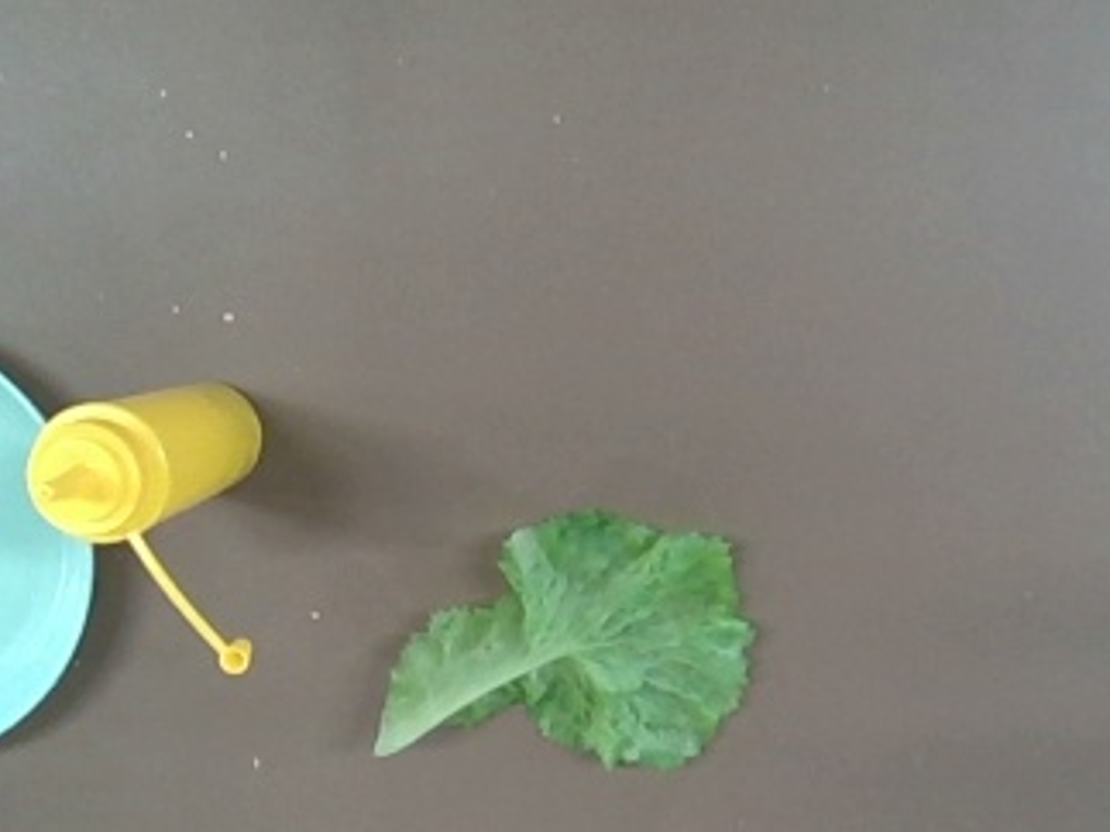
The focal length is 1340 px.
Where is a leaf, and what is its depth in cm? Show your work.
Pixel: (623, 637)
Opposite edges: (422, 631), (752, 646)
Apparent span = √((752 − 422)² + (646 − 631)²) = 330 px
True span ≈ 14.6 cm
Depth = focal length × true span / apparent span = 1340 × 14.6 / 330 = 59.3 cm
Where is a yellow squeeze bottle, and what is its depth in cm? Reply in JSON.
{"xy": [118, 465], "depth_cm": 43.4}
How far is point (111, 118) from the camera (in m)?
0.56
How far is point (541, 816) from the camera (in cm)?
61.9
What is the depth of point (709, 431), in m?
0.58
